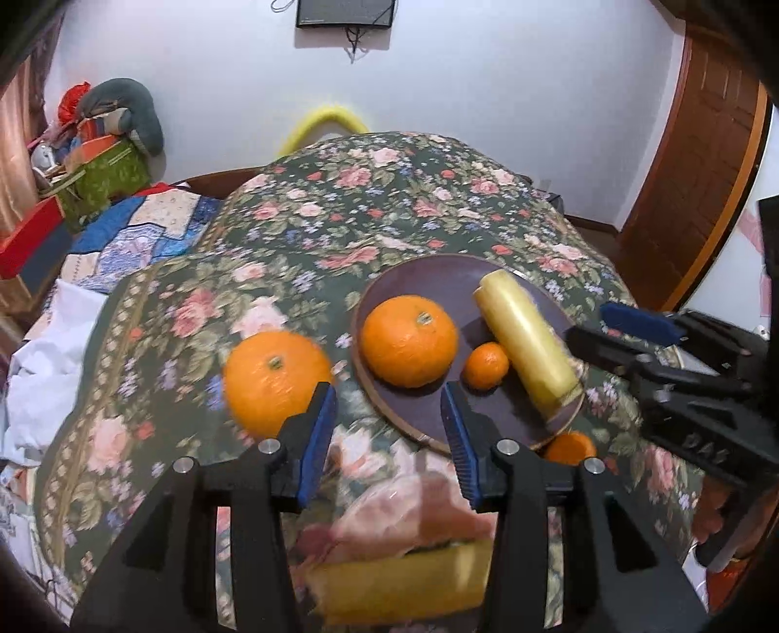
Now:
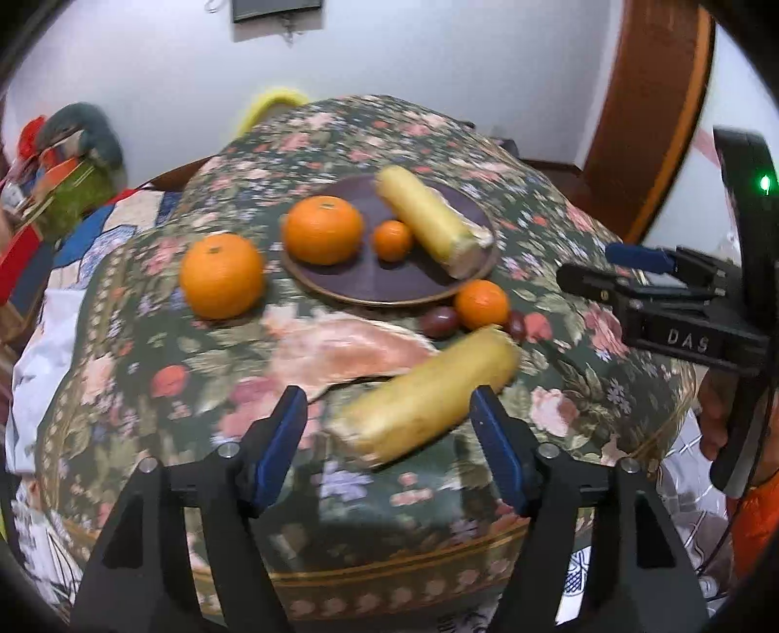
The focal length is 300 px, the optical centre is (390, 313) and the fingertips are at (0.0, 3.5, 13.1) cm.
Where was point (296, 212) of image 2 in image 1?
[378, 309]
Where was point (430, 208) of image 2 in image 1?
[537, 338]
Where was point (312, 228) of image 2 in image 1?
[402, 344]
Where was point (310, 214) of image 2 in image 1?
[401, 324]
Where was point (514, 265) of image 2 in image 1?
[595, 398]
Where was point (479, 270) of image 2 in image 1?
[572, 415]
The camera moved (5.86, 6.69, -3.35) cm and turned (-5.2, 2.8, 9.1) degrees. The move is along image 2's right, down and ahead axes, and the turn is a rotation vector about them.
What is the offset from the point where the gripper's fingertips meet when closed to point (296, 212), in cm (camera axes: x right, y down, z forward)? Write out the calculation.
Match in image 1: (378, 309)
Lens distortion: too large to triangulate
Depth ~ 21.6 cm
Right of the camera ~ -7.3 cm
Down from the camera ~ -7.9 cm
Offset = (right, down, depth) - fingertips = (-7.3, -7.9, 21.6) - (0.0, 3.5, 13.1) = (-7.3, -11.4, 8.5) cm
Between the fingers? no
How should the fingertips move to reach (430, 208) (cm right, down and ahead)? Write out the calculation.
Match in image 1: (537, 338)
Lens distortion: too large to triangulate
Depth ~ 21.6 cm
Right of the camera ~ 3.1 cm
Down from the camera ~ -8.0 cm
Offset = (right, down, depth) - fingertips = (3.1, -8.0, 21.6) - (0.0, 3.5, 13.1) = (3.1, -11.5, 8.5) cm
Between the fingers? no
